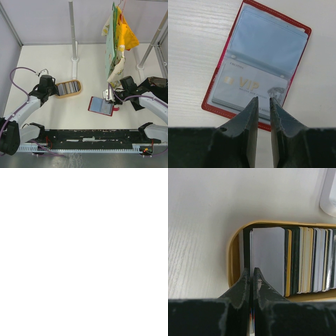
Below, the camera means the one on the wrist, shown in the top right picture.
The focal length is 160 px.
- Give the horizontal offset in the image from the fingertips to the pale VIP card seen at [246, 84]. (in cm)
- The side offset from the fingertips to the pale VIP card seen at [246, 84] works out to 2.2 cm to the left.
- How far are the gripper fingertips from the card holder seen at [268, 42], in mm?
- The gap from the gripper tips to the card holder seen at [268, 42] is around 89 mm.
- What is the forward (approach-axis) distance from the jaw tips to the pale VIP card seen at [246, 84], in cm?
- Along where the gripper points, the separation between its tips and the pale VIP card seen at [246, 84] is 4.5 cm.
